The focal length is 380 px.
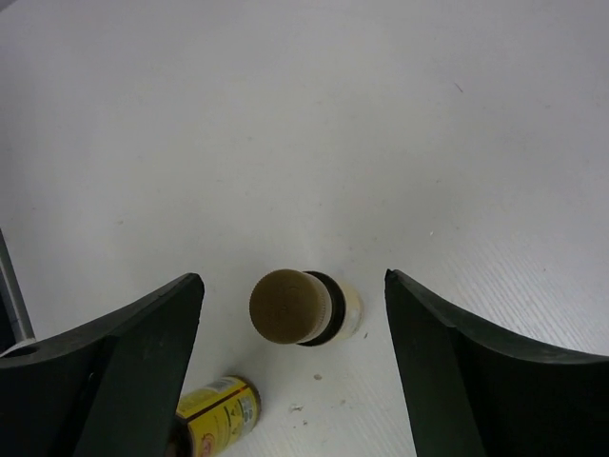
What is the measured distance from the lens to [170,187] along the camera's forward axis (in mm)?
333

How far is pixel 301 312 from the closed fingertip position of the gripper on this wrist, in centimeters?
1.7

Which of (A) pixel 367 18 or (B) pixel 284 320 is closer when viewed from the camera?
(B) pixel 284 320

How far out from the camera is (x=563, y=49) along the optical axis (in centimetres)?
28.8

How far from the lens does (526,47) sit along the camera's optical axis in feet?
0.966

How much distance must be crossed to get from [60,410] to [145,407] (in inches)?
1.42

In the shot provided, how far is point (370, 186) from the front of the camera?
29.6 centimetres

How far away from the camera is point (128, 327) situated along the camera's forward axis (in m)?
0.090

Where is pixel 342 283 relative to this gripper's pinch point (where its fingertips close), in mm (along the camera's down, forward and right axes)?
(20, 135, 32)

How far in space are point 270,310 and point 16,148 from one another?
39.0cm

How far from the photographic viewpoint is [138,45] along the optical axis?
377 mm

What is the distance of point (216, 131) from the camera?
1.103ft

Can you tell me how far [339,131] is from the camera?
0.312 meters

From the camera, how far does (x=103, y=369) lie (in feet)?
0.255

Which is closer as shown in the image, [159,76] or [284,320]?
[284,320]

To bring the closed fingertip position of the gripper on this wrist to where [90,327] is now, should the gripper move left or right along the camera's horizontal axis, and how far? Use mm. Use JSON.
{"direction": "left", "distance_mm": 48}

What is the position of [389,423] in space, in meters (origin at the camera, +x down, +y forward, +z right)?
(0.132, 0.257, 0.057)

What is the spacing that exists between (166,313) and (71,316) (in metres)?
0.272

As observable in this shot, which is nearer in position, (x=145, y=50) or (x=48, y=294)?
(x=48, y=294)

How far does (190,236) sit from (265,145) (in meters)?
0.101

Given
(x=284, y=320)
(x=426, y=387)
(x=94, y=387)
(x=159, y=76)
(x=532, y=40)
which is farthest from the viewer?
(x=159, y=76)

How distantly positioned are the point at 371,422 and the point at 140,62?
385 millimetres

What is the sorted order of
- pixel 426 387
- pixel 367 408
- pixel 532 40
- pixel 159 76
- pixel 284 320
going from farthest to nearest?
pixel 159 76, pixel 532 40, pixel 367 408, pixel 284 320, pixel 426 387

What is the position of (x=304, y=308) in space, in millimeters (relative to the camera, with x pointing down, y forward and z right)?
(28, 136, -1)

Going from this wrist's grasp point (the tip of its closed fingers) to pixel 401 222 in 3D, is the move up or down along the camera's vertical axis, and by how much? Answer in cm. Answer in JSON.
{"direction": "up", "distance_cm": 2.6}

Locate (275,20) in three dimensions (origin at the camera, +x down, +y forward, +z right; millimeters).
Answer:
(-198, 350, -29)

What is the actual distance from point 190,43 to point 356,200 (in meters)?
0.231
